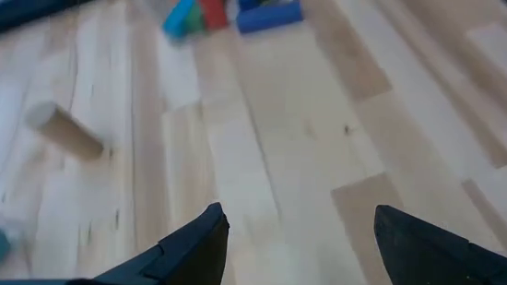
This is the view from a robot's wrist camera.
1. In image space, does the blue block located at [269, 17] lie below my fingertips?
no
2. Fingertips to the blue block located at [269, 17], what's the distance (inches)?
11.7 inches
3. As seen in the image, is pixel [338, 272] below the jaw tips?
yes
